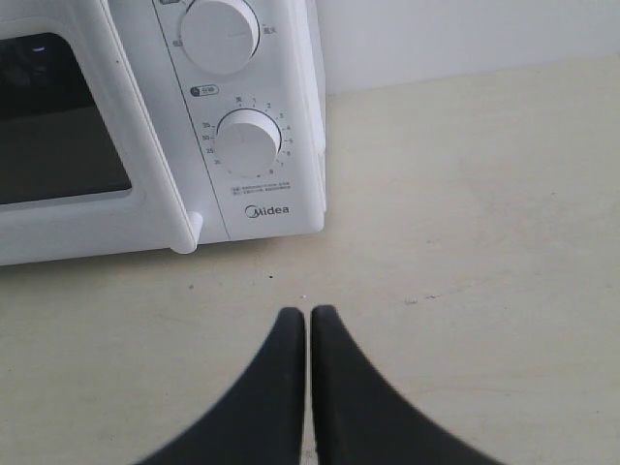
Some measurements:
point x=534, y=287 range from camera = 33.9 cm
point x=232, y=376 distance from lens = 31.6 cm
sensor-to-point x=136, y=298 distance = 39.1 cm
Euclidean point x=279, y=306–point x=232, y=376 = 6.5 cm
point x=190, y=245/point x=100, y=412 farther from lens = point x=190, y=245
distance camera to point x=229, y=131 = 32.9 cm
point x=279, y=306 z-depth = 36.1 cm
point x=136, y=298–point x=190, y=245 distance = 6.4 cm
